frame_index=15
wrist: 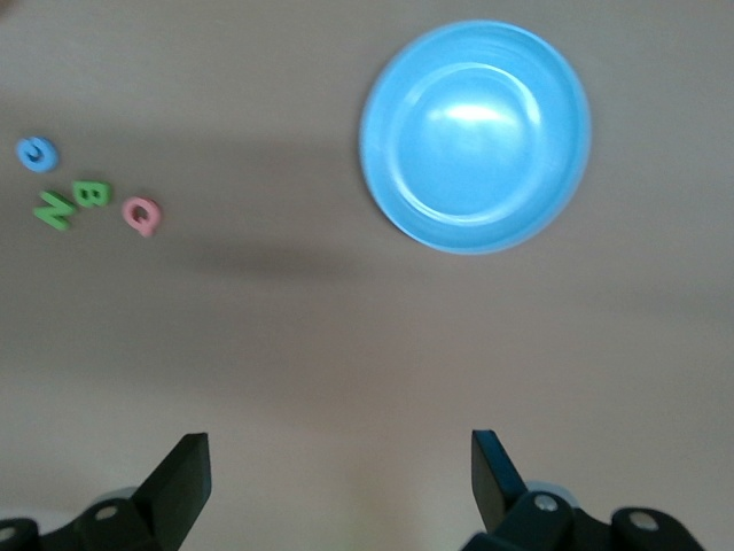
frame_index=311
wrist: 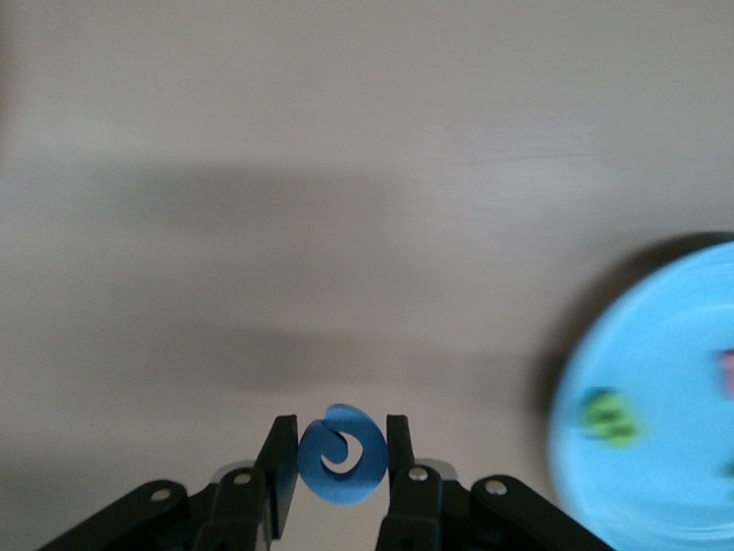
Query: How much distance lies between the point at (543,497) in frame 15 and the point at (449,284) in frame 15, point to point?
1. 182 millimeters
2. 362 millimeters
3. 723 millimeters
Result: 2
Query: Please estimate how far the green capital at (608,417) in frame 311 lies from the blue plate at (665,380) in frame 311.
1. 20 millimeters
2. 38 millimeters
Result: 2
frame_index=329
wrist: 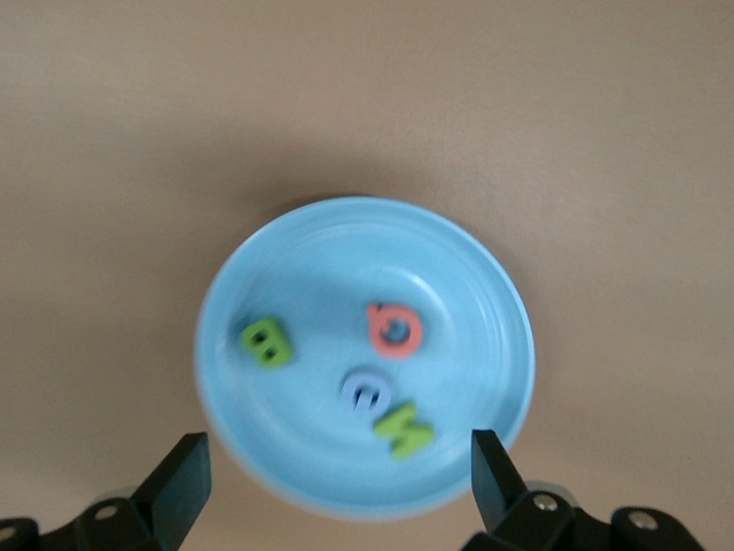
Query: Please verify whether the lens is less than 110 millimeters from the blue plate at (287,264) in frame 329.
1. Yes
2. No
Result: 2
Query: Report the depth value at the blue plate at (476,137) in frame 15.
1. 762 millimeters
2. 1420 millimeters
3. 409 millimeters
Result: 3
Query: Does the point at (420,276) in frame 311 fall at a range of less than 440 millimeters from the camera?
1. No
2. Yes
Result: 2
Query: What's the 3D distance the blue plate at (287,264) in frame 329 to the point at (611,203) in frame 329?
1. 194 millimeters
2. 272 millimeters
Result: 1
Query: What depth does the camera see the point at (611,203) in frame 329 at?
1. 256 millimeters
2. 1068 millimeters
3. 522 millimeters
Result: 1
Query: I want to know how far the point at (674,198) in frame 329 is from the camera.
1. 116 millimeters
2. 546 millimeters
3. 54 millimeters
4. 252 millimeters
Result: 4
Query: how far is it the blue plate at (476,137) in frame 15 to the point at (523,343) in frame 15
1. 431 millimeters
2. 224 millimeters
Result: 2
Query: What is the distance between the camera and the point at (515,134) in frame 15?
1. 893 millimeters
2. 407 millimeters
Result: 2
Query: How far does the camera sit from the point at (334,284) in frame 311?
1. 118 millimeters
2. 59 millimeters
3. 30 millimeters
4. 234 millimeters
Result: 4
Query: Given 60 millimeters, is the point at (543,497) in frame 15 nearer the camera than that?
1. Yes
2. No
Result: 2
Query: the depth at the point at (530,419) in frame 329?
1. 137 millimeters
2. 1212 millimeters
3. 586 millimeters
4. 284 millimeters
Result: 4
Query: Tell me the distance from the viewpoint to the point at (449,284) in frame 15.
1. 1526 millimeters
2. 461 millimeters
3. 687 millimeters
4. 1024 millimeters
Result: 2
